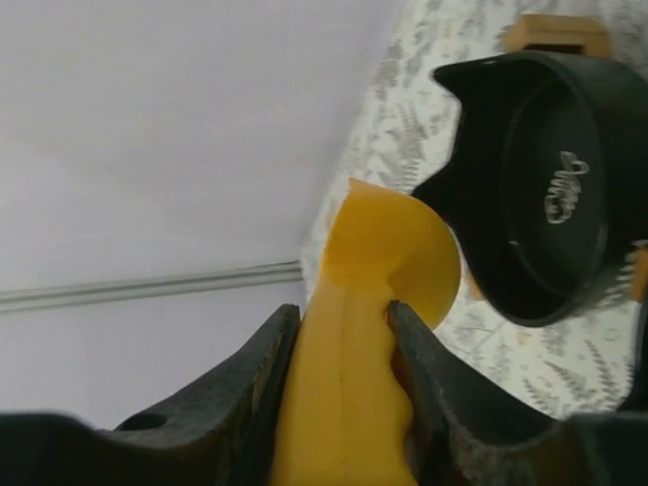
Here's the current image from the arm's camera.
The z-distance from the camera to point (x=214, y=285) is 1073 mm.
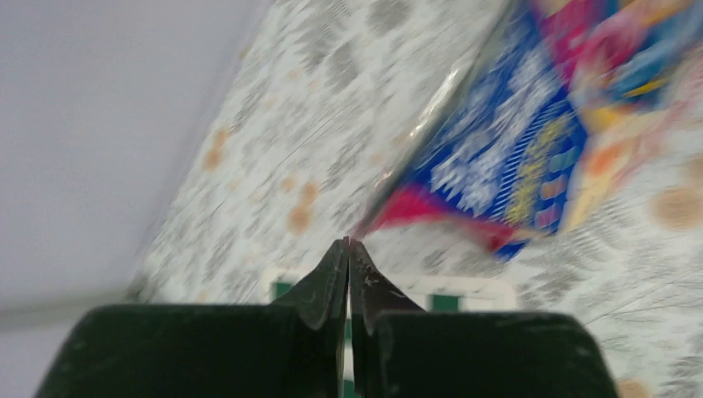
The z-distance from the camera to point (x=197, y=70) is 542 mm.
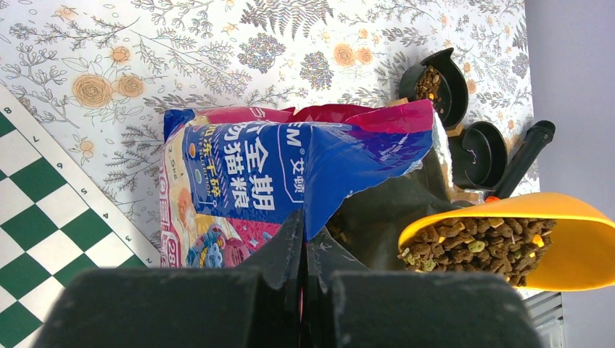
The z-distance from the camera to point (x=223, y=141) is 201 mm.
